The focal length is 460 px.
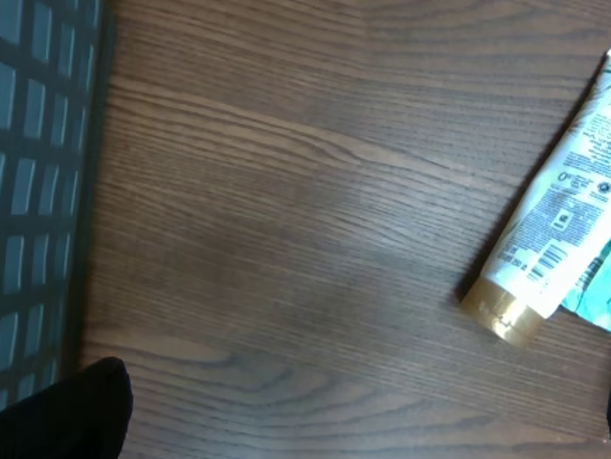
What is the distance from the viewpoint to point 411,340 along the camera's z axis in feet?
1.01

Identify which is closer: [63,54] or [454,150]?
[63,54]

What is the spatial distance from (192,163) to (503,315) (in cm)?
22.3

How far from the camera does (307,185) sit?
31.3 cm

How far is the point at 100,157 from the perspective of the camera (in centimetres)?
32.4

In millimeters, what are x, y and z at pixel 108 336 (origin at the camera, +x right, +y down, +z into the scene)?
(-131, 72, 325)

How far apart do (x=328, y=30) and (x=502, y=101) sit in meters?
0.13

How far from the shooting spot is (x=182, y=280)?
321 mm

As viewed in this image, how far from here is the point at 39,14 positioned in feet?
0.74

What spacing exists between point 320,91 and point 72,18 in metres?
0.15

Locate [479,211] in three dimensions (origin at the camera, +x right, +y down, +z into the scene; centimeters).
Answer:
(12.1, -1.3, 30.3)

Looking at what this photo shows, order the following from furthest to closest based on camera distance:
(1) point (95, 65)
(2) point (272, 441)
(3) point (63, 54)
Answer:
(2) point (272, 441) > (1) point (95, 65) > (3) point (63, 54)

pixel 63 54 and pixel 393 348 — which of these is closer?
pixel 63 54

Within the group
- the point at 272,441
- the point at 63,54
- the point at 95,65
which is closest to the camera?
the point at 63,54

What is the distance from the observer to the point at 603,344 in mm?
296

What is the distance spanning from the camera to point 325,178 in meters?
0.31

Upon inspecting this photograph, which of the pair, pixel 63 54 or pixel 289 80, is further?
pixel 289 80

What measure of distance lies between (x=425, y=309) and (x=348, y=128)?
135 millimetres

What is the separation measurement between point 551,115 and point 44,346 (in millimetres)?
352

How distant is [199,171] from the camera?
12.55 inches

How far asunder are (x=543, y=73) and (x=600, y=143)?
66mm

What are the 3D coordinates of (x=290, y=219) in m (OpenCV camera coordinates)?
(-0.009, -0.007, 0.314)

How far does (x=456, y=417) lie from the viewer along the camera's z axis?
0.30m
